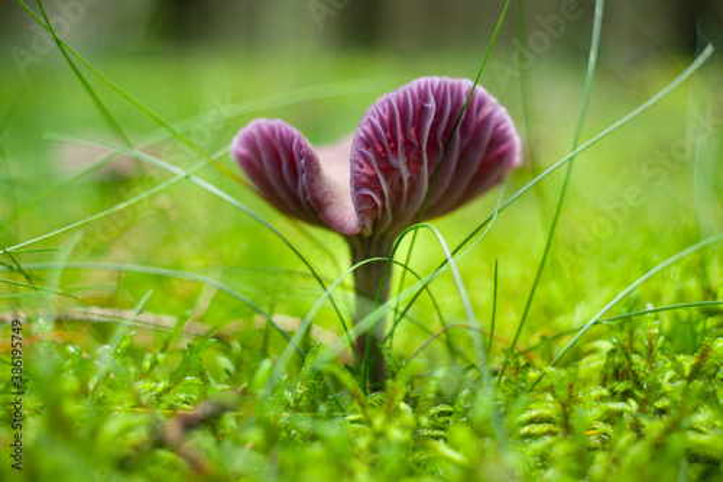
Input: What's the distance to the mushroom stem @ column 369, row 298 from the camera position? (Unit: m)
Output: 0.121 m
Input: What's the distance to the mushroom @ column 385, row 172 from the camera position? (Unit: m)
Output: 0.107 m
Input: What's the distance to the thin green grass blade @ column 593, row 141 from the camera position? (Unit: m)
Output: 0.109 m
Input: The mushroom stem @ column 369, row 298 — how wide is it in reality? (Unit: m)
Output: 0.005 m
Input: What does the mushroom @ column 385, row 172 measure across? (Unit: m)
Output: 0.039 m
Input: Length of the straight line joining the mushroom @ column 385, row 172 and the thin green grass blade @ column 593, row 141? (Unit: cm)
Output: 3.1 cm
